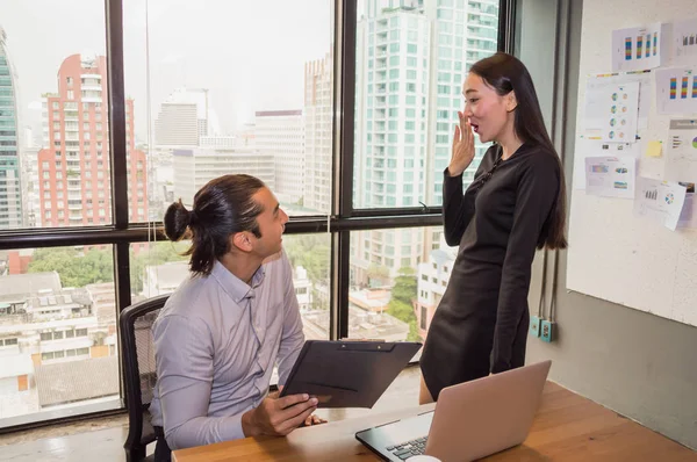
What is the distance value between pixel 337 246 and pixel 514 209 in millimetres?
1532

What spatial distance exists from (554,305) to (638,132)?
94 cm

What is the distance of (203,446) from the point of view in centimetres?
123

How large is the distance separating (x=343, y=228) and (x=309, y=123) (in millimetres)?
543

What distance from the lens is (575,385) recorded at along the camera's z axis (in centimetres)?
310

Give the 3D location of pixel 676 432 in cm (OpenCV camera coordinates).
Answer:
(134, 82, 263)

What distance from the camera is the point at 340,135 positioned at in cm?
317

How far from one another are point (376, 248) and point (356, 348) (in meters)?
2.21

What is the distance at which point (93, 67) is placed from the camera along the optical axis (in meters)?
2.66

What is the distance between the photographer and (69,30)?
2.60 metres

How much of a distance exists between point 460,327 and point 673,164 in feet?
4.17

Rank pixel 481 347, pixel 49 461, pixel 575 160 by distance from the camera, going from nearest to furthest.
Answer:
pixel 481 347
pixel 49 461
pixel 575 160

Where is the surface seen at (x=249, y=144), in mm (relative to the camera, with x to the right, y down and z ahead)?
(-453, -395, 2949)

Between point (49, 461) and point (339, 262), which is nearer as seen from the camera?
point (49, 461)

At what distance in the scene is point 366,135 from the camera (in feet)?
10.7

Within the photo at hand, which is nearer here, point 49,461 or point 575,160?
point 49,461

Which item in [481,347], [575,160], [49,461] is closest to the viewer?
[481,347]

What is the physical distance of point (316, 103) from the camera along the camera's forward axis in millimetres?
3061

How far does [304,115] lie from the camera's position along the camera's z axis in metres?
3.04

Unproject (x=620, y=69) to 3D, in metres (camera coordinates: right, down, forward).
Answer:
(1.17, -0.69, 2.77)

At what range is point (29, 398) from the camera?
9.01 ft

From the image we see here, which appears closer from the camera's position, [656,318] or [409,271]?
[656,318]

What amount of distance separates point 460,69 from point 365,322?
1.44m
